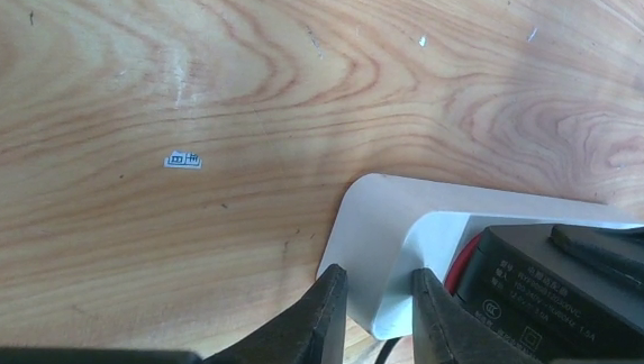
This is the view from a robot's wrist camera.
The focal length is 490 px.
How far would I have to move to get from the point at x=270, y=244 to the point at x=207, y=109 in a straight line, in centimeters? Approx. 4.5 centimeters.
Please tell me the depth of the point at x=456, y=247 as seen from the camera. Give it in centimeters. Approx. 15.0 centimeters.
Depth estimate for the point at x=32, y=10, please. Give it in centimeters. Approx. 9.4 centimeters.
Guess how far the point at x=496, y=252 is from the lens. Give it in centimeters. Approx. 14.2 centimeters.
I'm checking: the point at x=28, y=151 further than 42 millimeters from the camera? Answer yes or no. Yes.
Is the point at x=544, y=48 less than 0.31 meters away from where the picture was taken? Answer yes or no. Yes.
